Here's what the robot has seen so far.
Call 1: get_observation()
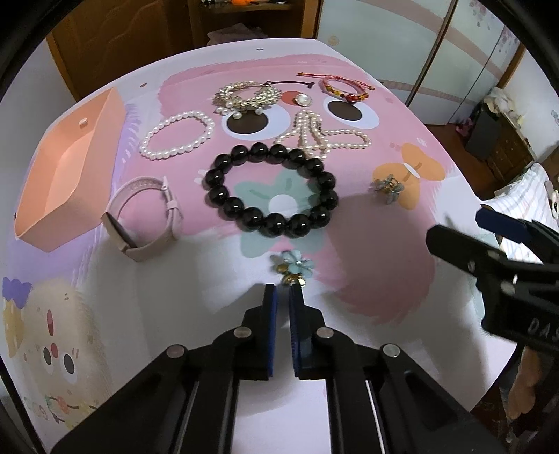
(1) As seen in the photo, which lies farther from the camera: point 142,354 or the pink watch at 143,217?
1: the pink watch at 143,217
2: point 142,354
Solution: 1: the pink watch at 143,217
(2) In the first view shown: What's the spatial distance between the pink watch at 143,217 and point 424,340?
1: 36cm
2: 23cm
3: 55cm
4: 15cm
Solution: 2: 23cm
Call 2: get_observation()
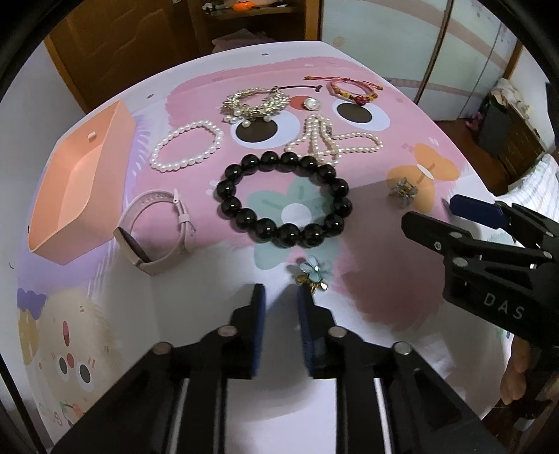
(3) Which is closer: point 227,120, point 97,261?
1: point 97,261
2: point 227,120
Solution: 1: point 97,261
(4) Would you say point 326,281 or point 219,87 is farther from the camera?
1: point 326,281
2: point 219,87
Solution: 2: point 219,87
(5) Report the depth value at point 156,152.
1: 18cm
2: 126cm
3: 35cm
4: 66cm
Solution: 1: 18cm
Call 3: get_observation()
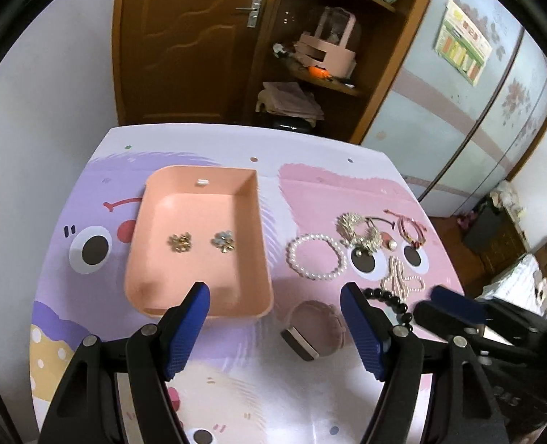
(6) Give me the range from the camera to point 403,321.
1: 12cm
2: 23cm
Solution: 2: 23cm
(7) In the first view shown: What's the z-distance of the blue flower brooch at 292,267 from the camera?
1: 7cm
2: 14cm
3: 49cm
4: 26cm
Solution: 2: 14cm
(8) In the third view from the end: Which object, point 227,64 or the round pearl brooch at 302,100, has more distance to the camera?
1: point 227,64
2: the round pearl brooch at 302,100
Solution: 1: point 227,64
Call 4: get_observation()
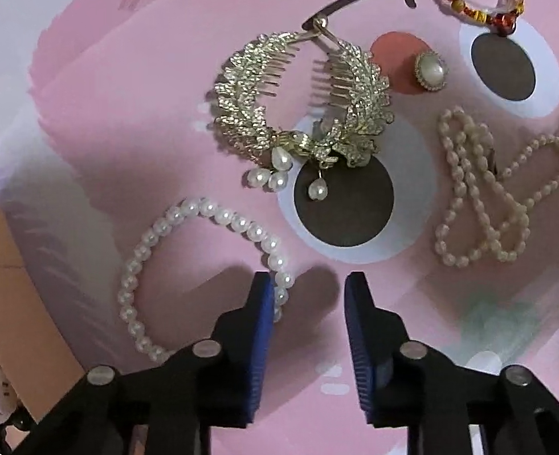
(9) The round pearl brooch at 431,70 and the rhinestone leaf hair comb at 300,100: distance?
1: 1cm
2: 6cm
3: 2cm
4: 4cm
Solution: 2: 6cm
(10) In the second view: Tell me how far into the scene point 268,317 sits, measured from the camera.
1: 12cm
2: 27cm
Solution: 1: 12cm
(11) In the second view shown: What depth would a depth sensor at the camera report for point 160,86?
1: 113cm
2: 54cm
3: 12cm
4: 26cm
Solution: 4: 26cm
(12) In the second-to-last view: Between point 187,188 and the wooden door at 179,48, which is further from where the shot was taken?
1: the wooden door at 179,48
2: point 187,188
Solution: 1: the wooden door at 179,48
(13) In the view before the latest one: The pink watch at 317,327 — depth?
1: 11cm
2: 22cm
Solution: 2: 22cm
